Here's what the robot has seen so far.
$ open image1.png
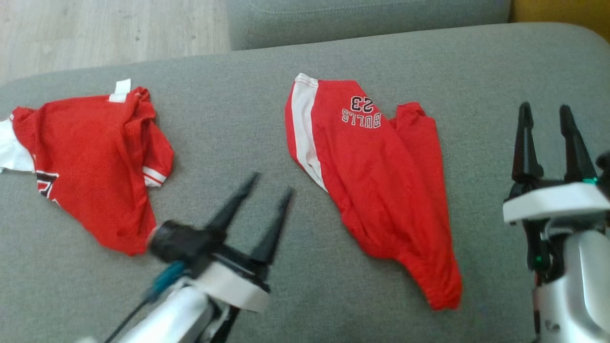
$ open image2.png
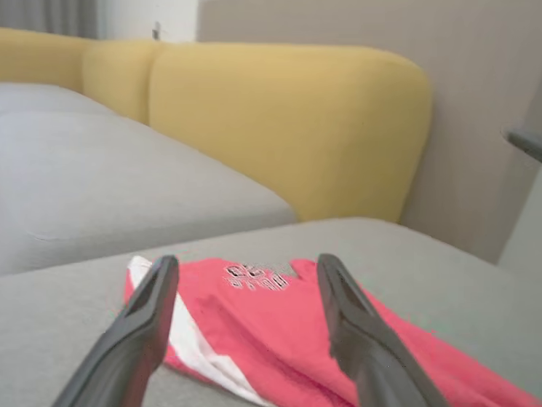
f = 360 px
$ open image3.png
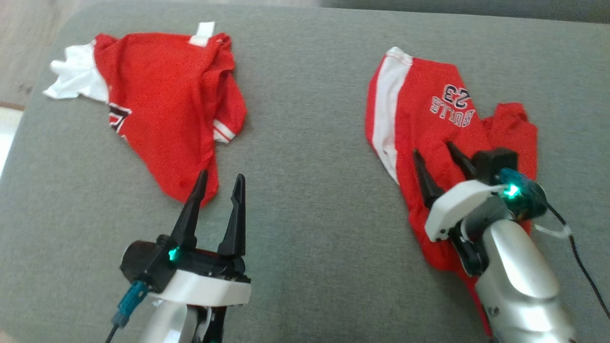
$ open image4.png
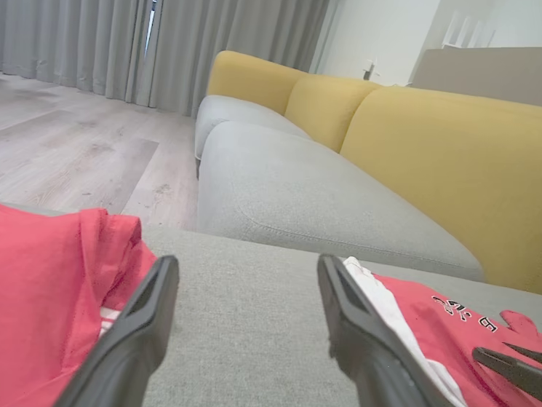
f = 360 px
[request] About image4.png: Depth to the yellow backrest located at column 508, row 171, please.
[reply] 82.6 cm
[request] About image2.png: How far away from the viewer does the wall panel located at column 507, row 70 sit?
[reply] 80.3 cm
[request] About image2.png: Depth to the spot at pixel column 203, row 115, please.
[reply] 118.6 cm
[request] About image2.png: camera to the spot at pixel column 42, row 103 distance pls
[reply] 148.8 cm
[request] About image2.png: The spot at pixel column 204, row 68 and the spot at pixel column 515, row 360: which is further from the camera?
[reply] the spot at pixel column 204, row 68
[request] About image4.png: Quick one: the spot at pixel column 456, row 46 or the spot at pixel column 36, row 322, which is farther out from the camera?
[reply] the spot at pixel column 456, row 46
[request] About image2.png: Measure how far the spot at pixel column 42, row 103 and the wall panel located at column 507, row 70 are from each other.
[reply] 163.6 cm
